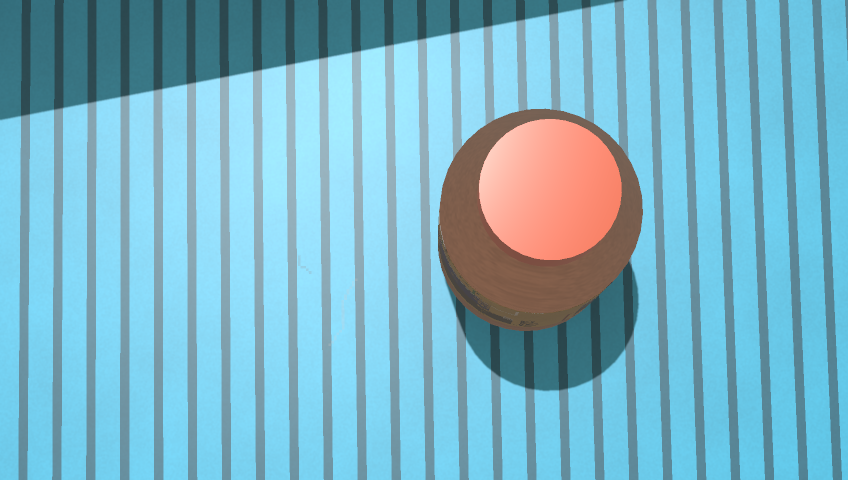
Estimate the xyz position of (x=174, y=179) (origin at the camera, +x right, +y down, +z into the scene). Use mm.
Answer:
(-66, -16, 495)

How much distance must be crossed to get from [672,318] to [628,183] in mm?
81

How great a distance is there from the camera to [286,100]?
0.497 meters

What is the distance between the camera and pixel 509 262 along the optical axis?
0.410 metres

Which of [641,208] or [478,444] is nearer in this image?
[641,208]

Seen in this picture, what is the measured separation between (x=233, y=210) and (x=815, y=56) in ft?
0.522

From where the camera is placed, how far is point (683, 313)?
490mm

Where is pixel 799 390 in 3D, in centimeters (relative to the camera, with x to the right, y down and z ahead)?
(9.7, 3.9, 48.8)

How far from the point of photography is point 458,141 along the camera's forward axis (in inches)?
19.52

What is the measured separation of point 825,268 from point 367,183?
12.2cm

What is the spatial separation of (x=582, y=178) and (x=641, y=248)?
0.331 feet

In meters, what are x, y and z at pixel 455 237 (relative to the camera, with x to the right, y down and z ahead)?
(0.007, -0.001, 0.420)

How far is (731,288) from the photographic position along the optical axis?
49.1 centimetres

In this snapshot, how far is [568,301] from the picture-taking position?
421 millimetres

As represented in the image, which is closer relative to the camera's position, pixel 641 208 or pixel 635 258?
pixel 641 208

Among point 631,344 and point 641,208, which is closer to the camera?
point 641,208

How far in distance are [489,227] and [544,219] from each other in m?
0.012

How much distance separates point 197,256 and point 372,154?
5.3 centimetres

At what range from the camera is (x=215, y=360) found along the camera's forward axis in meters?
0.489

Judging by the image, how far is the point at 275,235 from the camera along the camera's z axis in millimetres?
493

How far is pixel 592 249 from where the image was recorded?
0.408 m
